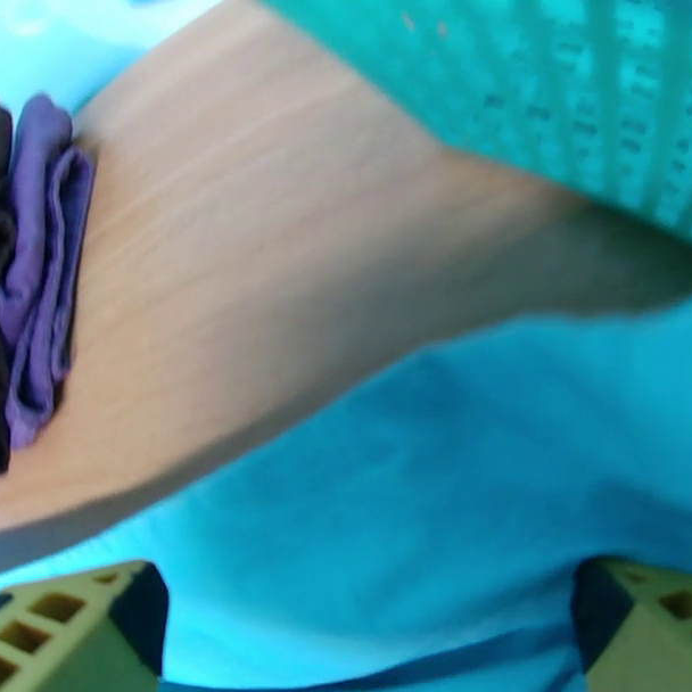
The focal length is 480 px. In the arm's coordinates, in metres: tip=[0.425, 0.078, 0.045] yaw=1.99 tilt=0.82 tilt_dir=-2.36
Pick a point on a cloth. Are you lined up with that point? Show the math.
Cloth: pixel (497, 456)
Where the gripper would land, going straight down: (414, 578)
Offset right in the picture ~ 0.021 m
Offset up in the picture ~ 0.030 m
Picture right, in the arm's axes = (cos(yaw), sin(yaw)) = (cos(1.99), sin(1.99)) = (-0.407, 0.913)
Picture up, in the arm's axes = (-sin(yaw), cos(yaw)) = (-0.913, -0.407)
Move = offset right * picture right + offset up * picture up = 0.021 * (-0.407, 0.913) + 0.030 * (-0.913, -0.407) = (-0.036, 0.007) m
New position = tip + move = (0.425, 0.078) + (-0.036, 0.007) = (0.389, 0.085) m
Distance to move = sqrt((-0.036)**2 + 0.007**2) = 0.037 m
Lined up (within 0.02 m)? 0.037 >= 0.02, so no
